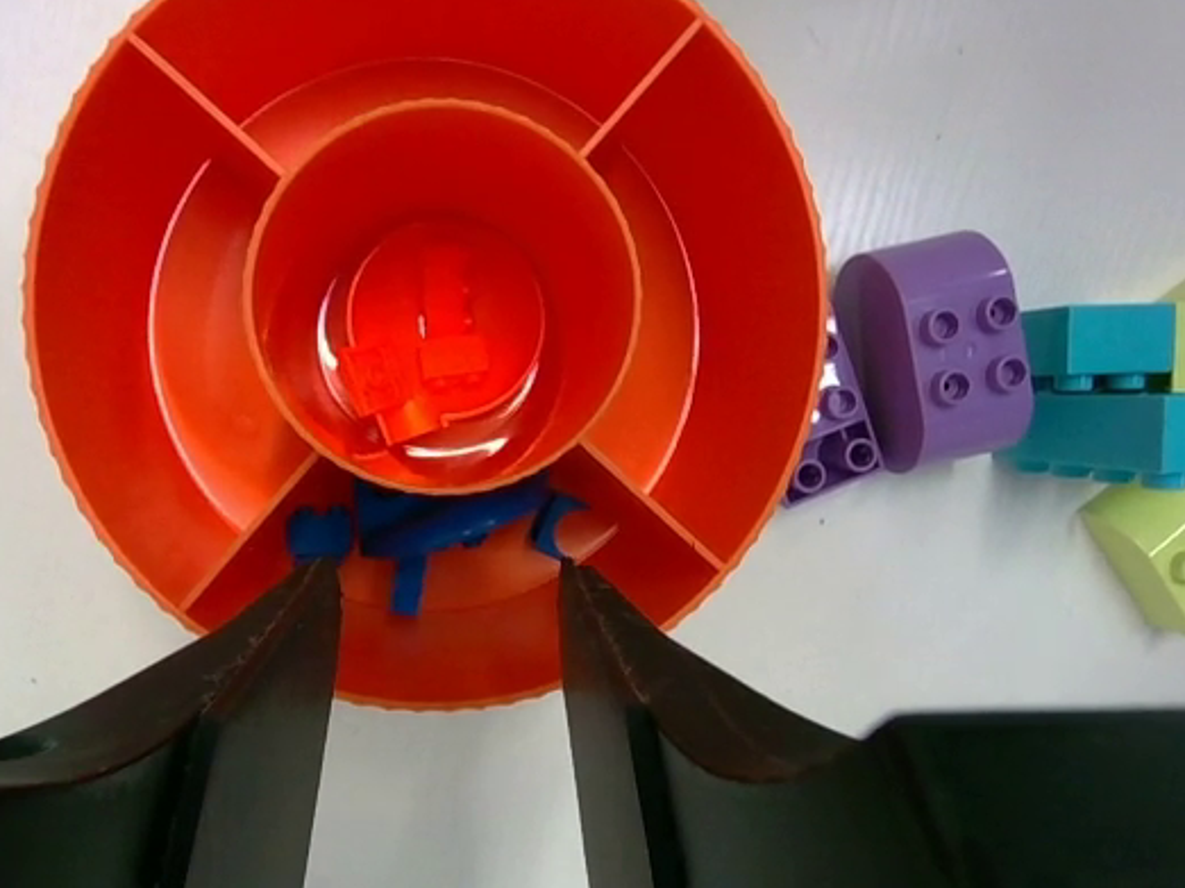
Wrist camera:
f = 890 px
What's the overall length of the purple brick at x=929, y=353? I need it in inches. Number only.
2.3
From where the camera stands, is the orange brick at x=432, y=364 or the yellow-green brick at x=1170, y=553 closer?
orange brick
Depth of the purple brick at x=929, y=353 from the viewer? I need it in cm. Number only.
23.1
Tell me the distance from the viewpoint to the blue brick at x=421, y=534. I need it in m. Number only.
0.199
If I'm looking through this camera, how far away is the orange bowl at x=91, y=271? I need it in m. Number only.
0.174
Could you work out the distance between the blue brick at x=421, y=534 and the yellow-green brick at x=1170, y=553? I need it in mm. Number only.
228
